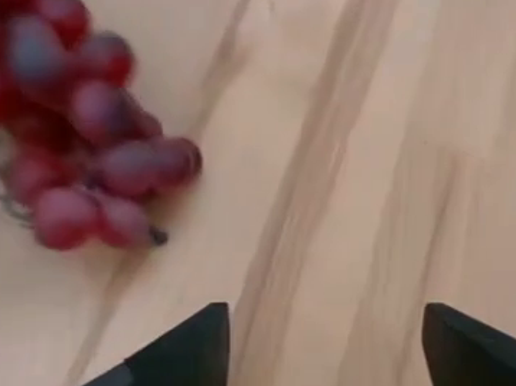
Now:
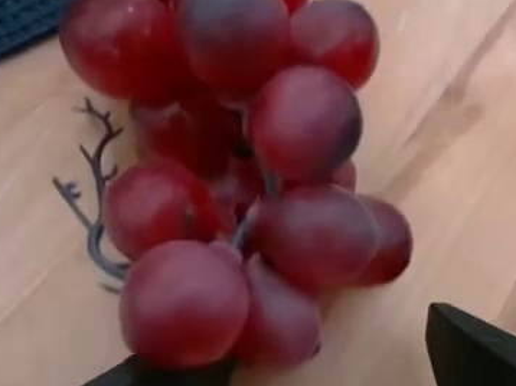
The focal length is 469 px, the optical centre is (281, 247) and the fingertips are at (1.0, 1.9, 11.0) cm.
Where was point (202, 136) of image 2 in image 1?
[50, 128]
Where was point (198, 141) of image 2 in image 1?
[49, 135]
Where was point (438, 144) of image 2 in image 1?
[221, 86]
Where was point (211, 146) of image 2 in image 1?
[57, 135]
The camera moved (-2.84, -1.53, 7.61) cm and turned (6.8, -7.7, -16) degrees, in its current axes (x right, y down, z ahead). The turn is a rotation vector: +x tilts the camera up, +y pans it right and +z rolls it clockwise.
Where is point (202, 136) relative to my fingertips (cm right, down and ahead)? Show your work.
Same point in image 1: (50, 128)
Lens distortion: too large to triangulate
Estimated depth ≈ 9.0 cm
Right of the camera = (x - centre x) * depth / focal length = (202 - 281) * 9.0 / 469 = -1.5 cm
Down from the camera = (y - centre y) * depth / focal length = (136 - 247) * 9.0 / 469 = -2.1 cm
Offset = (right, down, depth) - fingertips = (-1.5, -2.1, 9.0) - (1.0, 1.9, 11.0) = (-2.5, -4.0, -2.0) cm
If I closed now, would that point be between the fingertips? no
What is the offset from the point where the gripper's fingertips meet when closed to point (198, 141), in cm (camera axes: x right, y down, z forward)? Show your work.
Same point in image 1: (49, 135)
Lens distortion: small
With the camera's turn undone = (49, 135) rotated by (-6.8, 7.7, 16) degrees = (156, 150)
Disparity in x = 156 - 198 = -42 px
Pixels from centre = 156 - 281 = -125 px
Depth = (focal length * move right - pixels from centre * move ahead) / disparity = (469 * (-2.84) - (-125) * 7.61) / (-42) = (-1331.96 - (-951.25)) / (-42) = -380.71 / (-42) = 9.1 cm
Right of the camera = (x - centre x) * depth / focal length = (198 - 281) * 9.1 / 469 = -1.6 cm
Down from the camera = (y - centre y) * depth / focal length = (141 - 247) * 9.1 / 469 = -2.1 cm
Offset = (right, down, depth) - fingertips = (-1.6, -2.1, 9.1) - (1.0, 1.9, 11.0) = (-2.6, -4.0, -1.9) cm
If I closed now, would that point be between the fingertips? no
